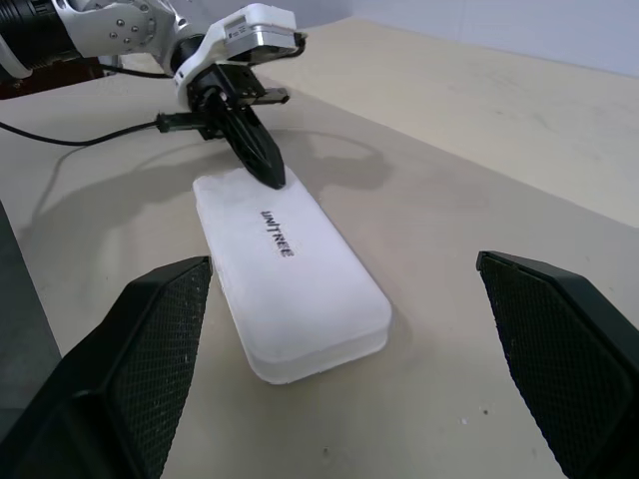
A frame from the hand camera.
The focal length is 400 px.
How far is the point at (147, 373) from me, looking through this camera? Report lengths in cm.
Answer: 6.5 cm from the camera.
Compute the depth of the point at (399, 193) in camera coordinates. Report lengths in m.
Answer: About 0.369 m.
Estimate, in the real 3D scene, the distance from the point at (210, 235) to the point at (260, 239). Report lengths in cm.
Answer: Looks like 4.0 cm.
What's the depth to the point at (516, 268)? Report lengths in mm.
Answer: Looks like 85 mm.
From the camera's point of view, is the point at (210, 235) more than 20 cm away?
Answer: Yes.
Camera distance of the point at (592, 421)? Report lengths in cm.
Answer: Approximately 6.1 cm.
